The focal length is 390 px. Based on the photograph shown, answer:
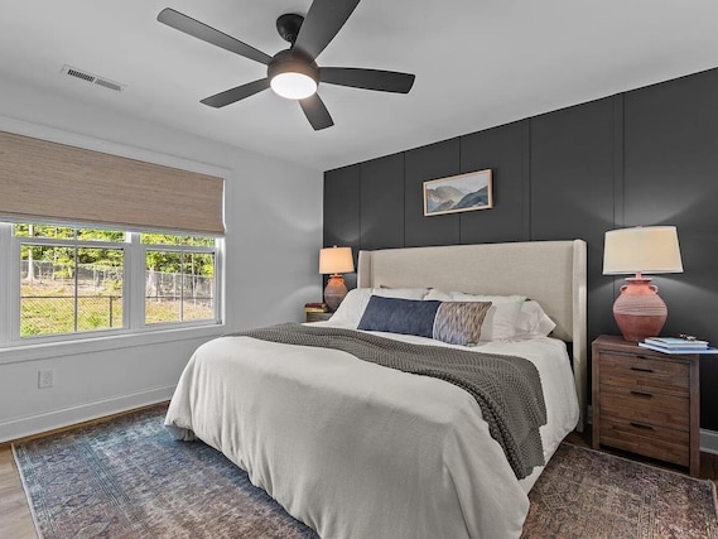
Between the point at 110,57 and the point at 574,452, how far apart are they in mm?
3920

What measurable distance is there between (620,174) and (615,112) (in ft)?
1.54

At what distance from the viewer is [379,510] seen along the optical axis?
143 cm

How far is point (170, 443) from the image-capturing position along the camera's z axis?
2606 millimetres

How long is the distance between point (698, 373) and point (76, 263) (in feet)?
14.4

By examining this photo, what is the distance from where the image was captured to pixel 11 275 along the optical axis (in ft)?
9.03

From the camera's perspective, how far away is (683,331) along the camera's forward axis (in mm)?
2707

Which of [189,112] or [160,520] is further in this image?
[189,112]

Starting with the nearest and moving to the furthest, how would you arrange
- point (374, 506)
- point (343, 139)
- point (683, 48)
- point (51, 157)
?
1. point (374, 506)
2. point (683, 48)
3. point (51, 157)
4. point (343, 139)

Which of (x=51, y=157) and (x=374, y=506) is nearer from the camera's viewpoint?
(x=374, y=506)

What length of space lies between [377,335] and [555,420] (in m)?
1.24

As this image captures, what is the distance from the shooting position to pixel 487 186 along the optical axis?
361 centimetres

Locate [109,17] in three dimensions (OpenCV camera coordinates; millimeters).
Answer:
(-1341, -1353, 2032)

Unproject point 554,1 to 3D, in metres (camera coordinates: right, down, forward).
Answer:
(0.98, -1.34, 1.97)

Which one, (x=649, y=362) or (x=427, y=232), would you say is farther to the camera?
(x=427, y=232)

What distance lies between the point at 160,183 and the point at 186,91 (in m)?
0.98

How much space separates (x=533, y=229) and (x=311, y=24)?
8.28ft

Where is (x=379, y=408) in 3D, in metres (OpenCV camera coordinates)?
(0.08, 0.55, 1.54)

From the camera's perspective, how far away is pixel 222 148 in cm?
400

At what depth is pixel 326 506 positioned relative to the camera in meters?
1.59

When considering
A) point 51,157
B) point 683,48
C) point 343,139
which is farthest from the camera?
point 343,139

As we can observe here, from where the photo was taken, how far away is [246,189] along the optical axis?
13.8ft

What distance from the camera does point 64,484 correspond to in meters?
2.10
